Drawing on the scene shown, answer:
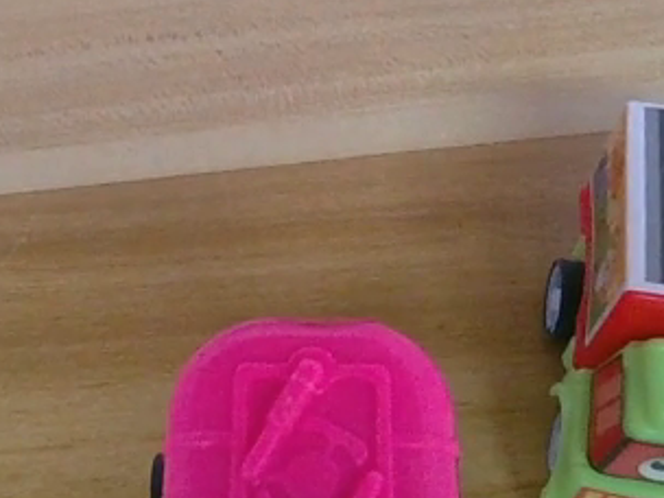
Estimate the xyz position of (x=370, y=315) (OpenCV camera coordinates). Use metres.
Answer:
(0.006, 0.011, 0.138)

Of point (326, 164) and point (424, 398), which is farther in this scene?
point (326, 164)

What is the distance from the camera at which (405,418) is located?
0.235ft

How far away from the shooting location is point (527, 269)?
142 millimetres

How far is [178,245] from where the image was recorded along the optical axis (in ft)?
0.477

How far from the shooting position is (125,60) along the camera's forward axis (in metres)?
0.167

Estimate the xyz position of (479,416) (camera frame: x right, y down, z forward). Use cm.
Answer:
(2.2, 2.5, 12.9)

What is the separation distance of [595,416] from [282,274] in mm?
55

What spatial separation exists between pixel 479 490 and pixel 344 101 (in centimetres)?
7.5

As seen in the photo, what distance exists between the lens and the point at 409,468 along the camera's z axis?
0.228 feet

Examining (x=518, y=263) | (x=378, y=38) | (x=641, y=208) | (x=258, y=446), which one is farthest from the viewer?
(x=378, y=38)

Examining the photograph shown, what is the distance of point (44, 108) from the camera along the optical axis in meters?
0.161

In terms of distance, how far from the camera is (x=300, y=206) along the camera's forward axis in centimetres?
14.9

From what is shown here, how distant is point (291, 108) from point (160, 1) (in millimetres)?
40

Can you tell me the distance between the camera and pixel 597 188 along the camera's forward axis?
12.2cm

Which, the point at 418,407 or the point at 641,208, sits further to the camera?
the point at 641,208

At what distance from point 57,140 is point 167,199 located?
2.6 cm

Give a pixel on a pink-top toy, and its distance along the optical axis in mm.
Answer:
[313,496], 68 mm
